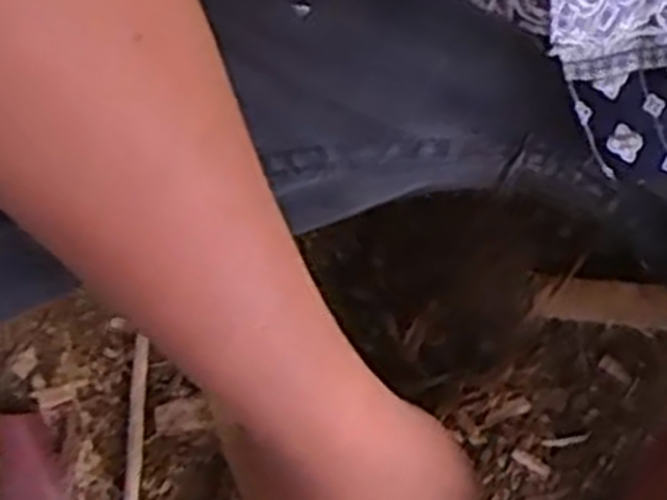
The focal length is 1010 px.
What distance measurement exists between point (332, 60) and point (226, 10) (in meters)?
0.04

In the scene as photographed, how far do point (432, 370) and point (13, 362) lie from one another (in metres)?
0.21

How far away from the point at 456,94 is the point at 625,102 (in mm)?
58

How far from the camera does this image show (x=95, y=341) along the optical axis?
20.39 inches

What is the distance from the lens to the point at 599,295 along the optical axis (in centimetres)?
49.8

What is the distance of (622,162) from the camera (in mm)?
328

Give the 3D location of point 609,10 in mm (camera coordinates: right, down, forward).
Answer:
(73, -63, 263)

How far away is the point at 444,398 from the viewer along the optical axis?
0.50 metres

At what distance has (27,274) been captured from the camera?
14.13 inches

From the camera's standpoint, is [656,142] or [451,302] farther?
[451,302]

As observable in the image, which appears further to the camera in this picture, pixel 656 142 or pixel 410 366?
pixel 410 366

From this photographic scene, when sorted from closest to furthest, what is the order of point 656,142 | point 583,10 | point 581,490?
point 583,10 < point 656,142 < point 581,490

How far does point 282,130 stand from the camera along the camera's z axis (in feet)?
1.14

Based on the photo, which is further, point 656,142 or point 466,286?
point 466,286

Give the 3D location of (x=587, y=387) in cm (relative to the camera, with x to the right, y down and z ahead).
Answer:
(12.8, 6.9, 50.3)

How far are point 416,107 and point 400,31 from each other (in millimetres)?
35

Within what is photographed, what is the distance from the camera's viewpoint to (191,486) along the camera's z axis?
1.661ft

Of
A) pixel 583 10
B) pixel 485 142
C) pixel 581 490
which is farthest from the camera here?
pixel 581 490

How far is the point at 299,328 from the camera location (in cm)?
33.2

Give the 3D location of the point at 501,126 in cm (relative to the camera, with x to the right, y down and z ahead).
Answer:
(5.8, -4.3, 34.7)

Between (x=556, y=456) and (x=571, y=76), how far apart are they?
248mm

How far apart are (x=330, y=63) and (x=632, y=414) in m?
0.26

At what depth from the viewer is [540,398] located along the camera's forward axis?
501 millimetres
